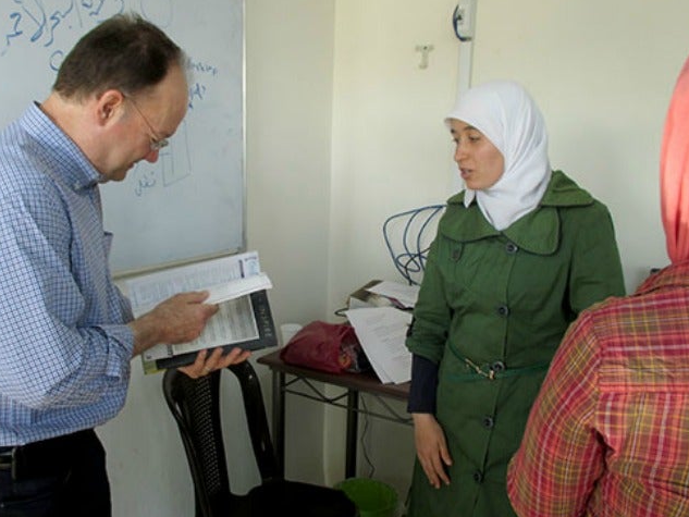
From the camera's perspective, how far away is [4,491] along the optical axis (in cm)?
93

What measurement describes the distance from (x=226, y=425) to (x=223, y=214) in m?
0.73

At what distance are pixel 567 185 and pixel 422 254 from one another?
1.06m

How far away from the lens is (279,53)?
2052mm

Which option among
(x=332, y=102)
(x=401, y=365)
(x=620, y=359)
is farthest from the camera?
(x=332, y=102)

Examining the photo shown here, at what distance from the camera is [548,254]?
3.99 feet

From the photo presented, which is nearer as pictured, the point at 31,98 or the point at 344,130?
the point at 31,98

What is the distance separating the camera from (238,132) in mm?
1870

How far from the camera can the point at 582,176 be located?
2.00 m

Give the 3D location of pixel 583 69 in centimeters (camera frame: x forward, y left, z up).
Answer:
(195, -78, 61)

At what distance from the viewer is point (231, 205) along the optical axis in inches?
74.2

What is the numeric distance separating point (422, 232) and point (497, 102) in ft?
3.51

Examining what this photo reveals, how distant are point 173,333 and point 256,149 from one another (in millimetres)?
1045

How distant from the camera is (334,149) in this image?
2.45 meters

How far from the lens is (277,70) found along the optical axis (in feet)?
6.73

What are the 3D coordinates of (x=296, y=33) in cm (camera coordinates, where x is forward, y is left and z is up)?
(212, 17, 81)

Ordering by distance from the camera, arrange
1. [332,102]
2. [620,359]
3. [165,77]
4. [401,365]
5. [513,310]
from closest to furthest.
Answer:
1. [620,359]
2. [165,77]
3. [513,310]
4. [401,365]
5. [332,102]

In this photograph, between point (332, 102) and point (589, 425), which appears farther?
point (332, 102)

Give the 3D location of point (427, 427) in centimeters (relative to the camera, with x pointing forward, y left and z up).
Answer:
(137, -19, -39)

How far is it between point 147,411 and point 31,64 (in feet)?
3.14

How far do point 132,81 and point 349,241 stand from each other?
161cm

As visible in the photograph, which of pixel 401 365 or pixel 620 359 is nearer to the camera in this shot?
pixel 620 359

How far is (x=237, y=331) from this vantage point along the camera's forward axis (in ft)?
4.01
